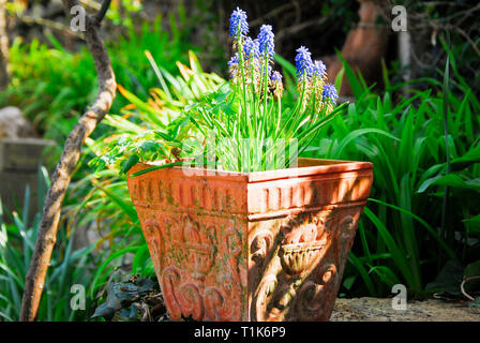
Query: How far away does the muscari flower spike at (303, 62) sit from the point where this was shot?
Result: 102 cm.
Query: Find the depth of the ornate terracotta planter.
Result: 94 cm.
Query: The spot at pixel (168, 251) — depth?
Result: 103 cm.
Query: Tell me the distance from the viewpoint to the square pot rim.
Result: 95 cm.
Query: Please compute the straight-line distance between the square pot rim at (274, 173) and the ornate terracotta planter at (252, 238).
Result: 8 cm.
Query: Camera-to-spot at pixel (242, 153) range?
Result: 102 cm.
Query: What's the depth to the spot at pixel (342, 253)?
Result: 103 cm.
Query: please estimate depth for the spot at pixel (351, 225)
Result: 103 cm.
